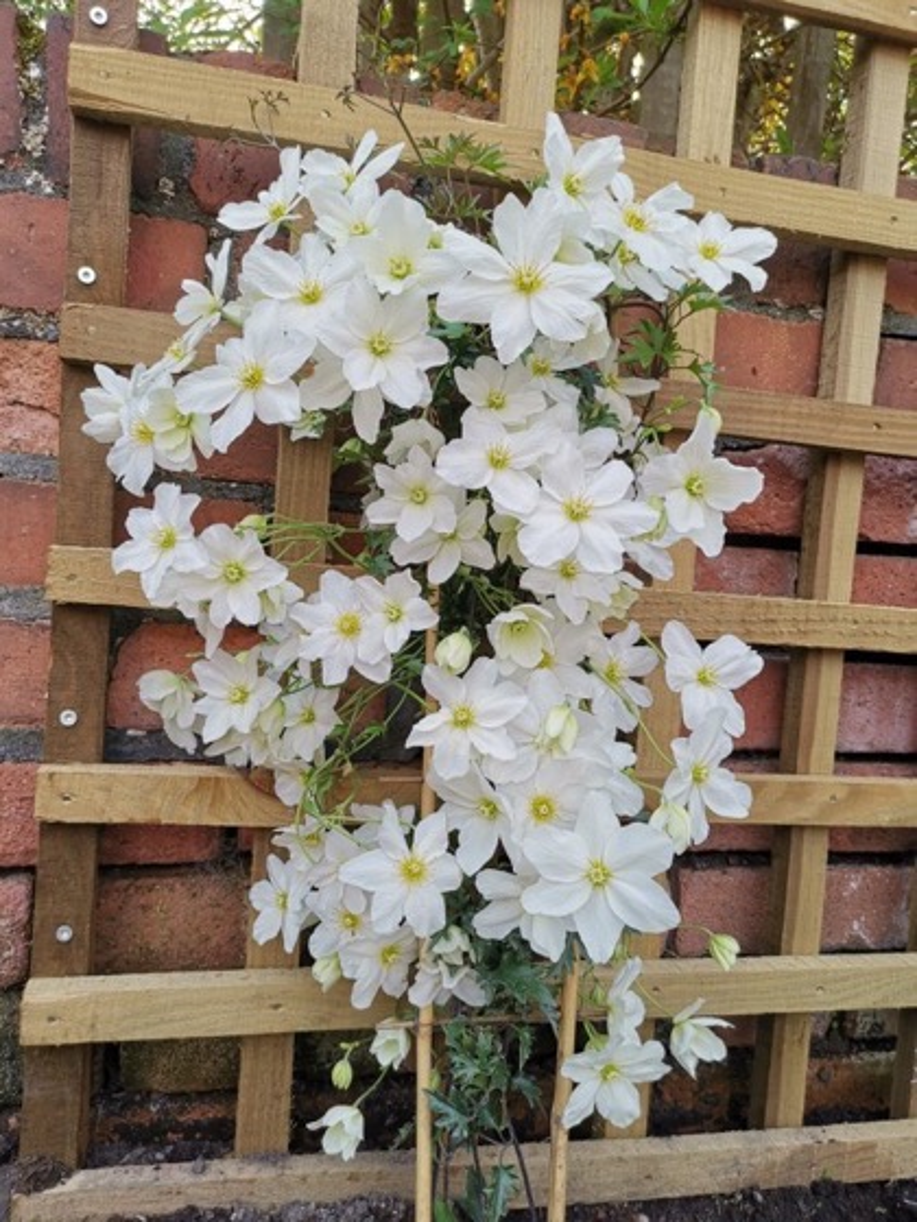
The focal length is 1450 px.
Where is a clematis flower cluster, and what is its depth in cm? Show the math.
Position in the image: (461, 561)
Opposite edges: (400, 151), (566, 1120)
Span in pixels = √((566 - 400)² + (1120 - 151)²) = 983 px
Physical span ≈ 57.0 cm
Depth = focal length · physical span / span in pixels = 1450 · 57.0 / 983 = 84.1 cm
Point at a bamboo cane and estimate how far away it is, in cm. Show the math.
Position in the image: (424, 1011)
Opposite edges: (420, 1220), (433, 588)
Span in pixels = √((433 - 420)² + (1220 - 588)²) = 632 px
Physical span ≈ 38.7 cm
Depth = focal length · physical span / span in pixels = 1450 · 38.7 / 632 = 88.8 cm
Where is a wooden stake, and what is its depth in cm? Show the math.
Position in the image: (562, 1100)
Opposite edges: (555, 1220), (577, 961)
Span in pixels = √((577 - 555)² + (1220 - 961)²) = 260 px
Physical span ≈ 16.1 cm
Depth = focal length · physical span / span in pixels = 1450 · 16.1 / 260 = 89.8 cm
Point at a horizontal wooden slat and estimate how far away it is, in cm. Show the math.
Position in the image: (188, 795)
Opposite edges: (36, 795), (415, 791)
Span in pixels = √((415 - 36)² + (795 - 791)²) = 379 px
Physical span ≈ 25.5 cm
Depth = focal length · physical span / span in pixels = 1450 · 25.5 / 379 = 97.6 cm
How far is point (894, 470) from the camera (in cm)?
112.5
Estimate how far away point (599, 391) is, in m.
0.896
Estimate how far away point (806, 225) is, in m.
1.035
